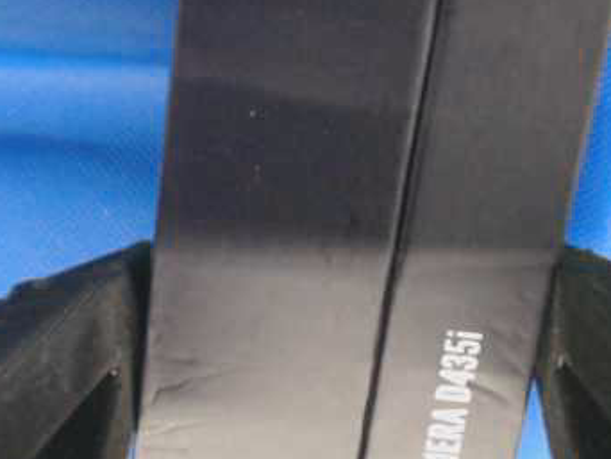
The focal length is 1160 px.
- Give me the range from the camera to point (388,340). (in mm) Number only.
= 150
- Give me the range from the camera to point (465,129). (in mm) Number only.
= 140
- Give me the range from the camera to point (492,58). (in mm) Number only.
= 137
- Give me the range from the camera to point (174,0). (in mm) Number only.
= 229
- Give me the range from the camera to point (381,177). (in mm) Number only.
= 142
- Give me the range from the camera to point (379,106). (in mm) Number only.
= 139
